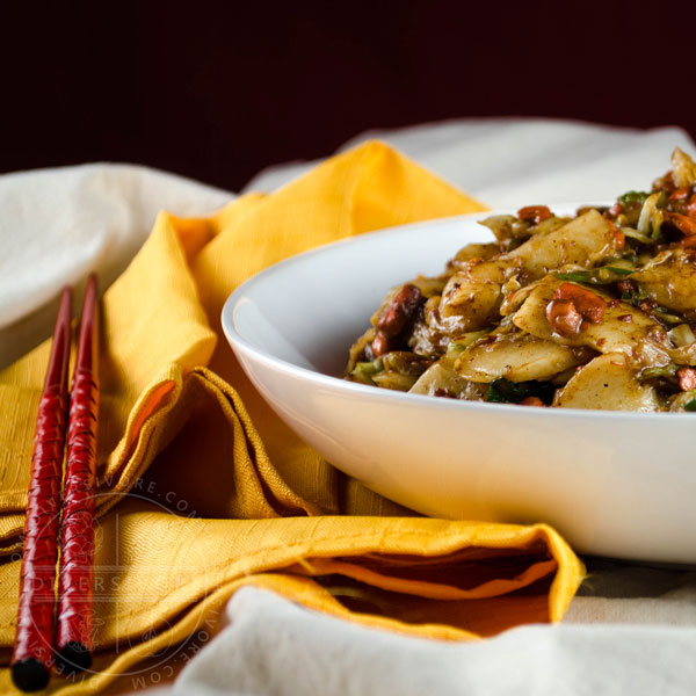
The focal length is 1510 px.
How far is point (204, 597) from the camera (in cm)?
35.5
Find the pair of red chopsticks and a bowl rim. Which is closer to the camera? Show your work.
Pair of red chopsticks: pixel (60, 513), depth ≈ 38.2 cm
Bowl rim: pixel (391, 393), depth ≈ 34.7 cm
Depths: 34.7 < 38.2
Answer: bowl rim
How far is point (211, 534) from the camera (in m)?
0.374
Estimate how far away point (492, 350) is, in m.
0.380
